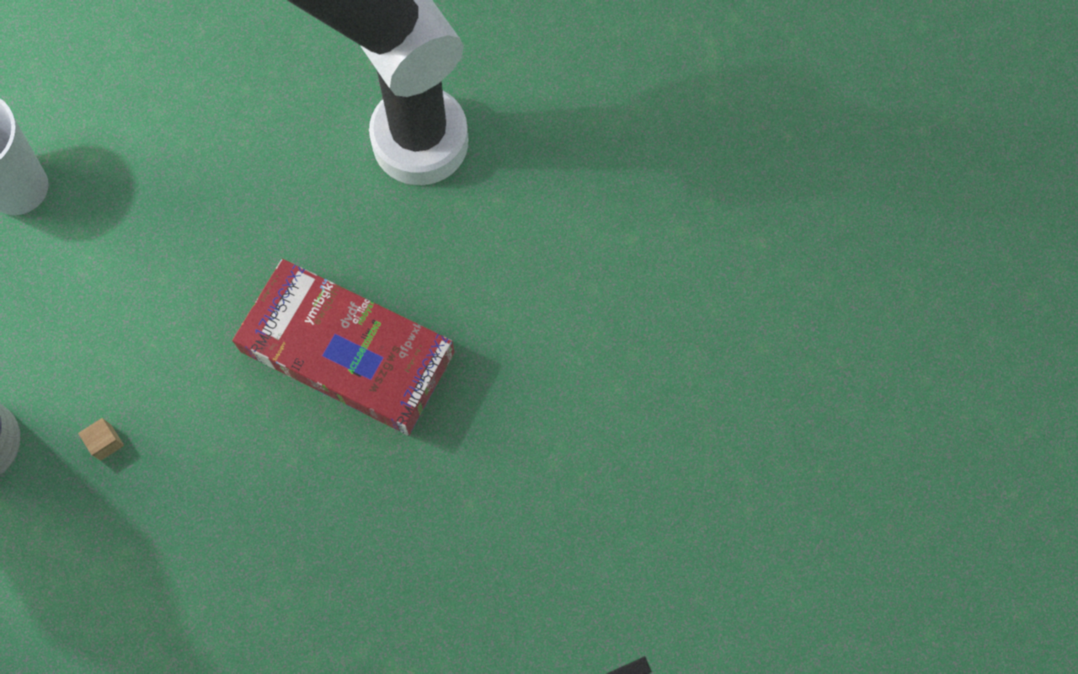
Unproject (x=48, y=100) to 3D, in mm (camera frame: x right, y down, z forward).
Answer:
(-466, -225, 1145)

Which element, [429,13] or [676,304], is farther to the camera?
[676,304]

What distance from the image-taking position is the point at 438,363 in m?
1.03

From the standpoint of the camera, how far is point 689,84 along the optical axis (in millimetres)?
1163

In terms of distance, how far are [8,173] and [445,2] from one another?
0.44 metres

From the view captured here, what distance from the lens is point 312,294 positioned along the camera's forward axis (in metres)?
1.05

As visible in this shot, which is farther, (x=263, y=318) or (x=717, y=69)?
(x=717, y=69)

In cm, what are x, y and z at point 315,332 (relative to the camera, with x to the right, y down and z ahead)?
(-19.3, -0.4, 104.1)

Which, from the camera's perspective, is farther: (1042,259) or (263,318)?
(1042,259)

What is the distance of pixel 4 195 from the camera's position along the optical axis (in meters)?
1.06

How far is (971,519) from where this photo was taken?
1037mm

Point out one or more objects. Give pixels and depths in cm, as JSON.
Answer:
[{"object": "cube", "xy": [101, 439], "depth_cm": 102.1}]

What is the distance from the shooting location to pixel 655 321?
1087 mm

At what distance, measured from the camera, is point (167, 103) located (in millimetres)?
1146

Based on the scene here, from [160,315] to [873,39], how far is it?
0.73 meters

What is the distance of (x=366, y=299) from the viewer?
1.05 metres

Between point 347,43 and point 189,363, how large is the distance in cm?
34.8

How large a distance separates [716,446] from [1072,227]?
40.2 centimetres
